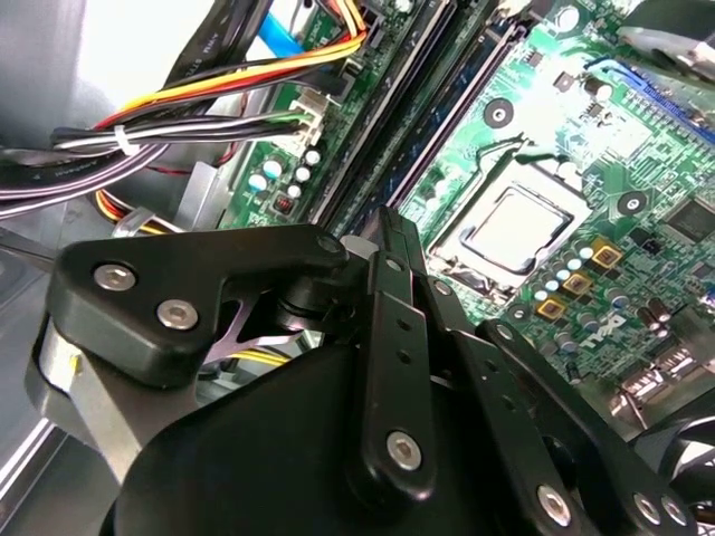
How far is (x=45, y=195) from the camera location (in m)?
0.138

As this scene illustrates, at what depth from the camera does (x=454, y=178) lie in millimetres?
194

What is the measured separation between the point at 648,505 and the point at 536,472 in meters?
0.028

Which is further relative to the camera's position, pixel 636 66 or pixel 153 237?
pixel 636 66

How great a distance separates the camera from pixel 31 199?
0.138m

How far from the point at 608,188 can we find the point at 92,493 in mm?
277

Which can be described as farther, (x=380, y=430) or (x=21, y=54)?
(x=21, y=54)

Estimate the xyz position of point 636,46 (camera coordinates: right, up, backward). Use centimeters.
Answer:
(8.8, 6.9, -13.8)

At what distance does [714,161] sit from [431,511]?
0.198m

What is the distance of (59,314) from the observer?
70 millimetres

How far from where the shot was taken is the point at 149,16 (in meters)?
0.182

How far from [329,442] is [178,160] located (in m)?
0.186

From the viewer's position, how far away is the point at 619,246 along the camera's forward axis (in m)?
0.207

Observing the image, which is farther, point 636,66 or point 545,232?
point 545,232

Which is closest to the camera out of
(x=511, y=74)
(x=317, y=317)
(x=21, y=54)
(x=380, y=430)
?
(x=380, y=430)

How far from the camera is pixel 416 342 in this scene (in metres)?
0.089

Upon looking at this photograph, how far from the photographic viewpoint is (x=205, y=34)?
0.384ft

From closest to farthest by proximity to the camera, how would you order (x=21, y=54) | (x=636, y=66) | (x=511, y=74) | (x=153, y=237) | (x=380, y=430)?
(x=380, y=430) < (x=153, y=237) < (x=636, y=66) < (x=511, y=74) < (x=21, y=54)

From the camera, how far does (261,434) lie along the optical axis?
0.063 meters

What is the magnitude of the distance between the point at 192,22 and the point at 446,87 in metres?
0.109

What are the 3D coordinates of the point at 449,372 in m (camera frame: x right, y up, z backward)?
(0.020, -0.023, -0.096)

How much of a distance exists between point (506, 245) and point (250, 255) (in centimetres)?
14.3

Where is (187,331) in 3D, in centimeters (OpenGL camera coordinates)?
(-2.7, -1.1, -7.1)
